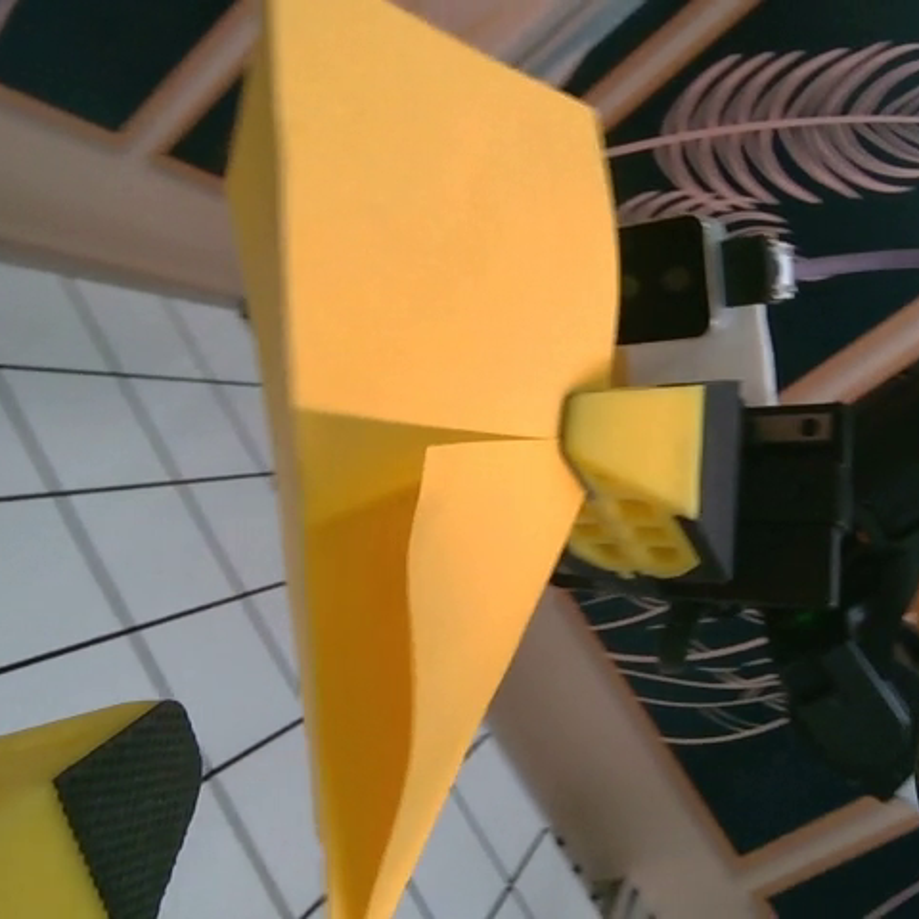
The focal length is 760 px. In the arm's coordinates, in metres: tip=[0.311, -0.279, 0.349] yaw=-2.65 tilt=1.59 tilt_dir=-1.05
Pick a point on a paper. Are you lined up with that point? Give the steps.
Paper: pixel (420, 190)
Where the gripper would land if it went straight down: left of the image
Gap right in the image ≈ -0.061 m, ignoring height (the point only appears right of the landing spot because of the viewpoint)
Gap up in the image ≈ 0.079 m
Image right, in the arm's axes = (cos(yaw), sin(yaw)) = (cos(-2.65), sin(-2.65)) = (-0.882, -0.472)
Image up, in the arm's axes = (-sin(yaw), cos(yaw)) = (0.472, -0.882)
Move = gap right · image right + gap up · image up = -0.061 · (-0.882, -0.472) + 0.079 · (0.472, -0.882) = (0.091, -0.041) m
Goal = tip + move = (0.311, -0.279) + (0.091, -0.041) = (0.402, -0.320) m
Length of the move = √(0.091² + (-0.041)²) = 0.100 m
Lined up (within 0.02 m)? 0.100 ≥ 0.02, so no
